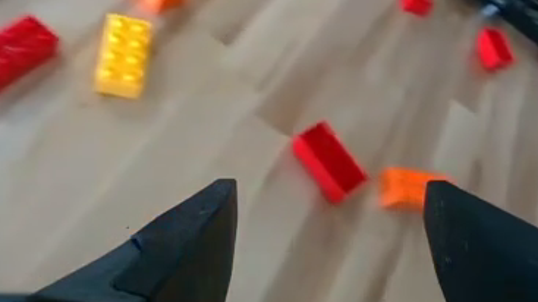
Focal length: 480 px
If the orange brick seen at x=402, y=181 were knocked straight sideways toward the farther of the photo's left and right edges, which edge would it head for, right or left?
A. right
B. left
B.
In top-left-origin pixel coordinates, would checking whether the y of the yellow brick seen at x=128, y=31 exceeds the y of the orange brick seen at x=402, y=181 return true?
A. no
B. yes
A.
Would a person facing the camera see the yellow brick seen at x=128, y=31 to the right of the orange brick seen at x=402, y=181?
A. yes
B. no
A.
